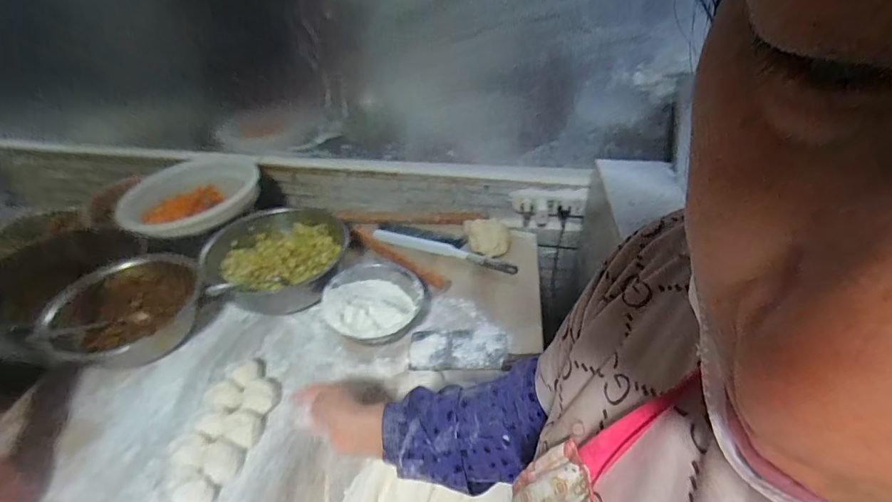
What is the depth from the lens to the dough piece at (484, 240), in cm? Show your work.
Edge pixels: (463, 233), (510, 233)
Real span across the line of sight ≈ 11.0 cm
Span in the image = 510 − 463 = 47 px
Focal length ≈ 420 px
Distance from the camera = focal length × real span / span in the image = 420 × 11.0 / 47 = 98.3 cm
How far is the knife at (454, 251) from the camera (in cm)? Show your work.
Edge pixels: (373, 232), (518, 268)
Real span across the line of sight ≈ 33.8 cm
Span in the image = √((518 − 373)² + (268 − 232)²) = 149 px
Distance from the camera = focal length × real span / span in the image = 420 × 33.8 / 149 = 95.3 cm
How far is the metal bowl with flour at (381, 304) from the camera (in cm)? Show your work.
Edge pixels: (320, 303), (428, 303)
Real span across the line of sight ≈ 20.1 cm
Span in the image = 428 − 320 = 108 px
Distance from the camera = focal length × real span / span in the image = 420 × 20.1 / 108 = 78.2 cm
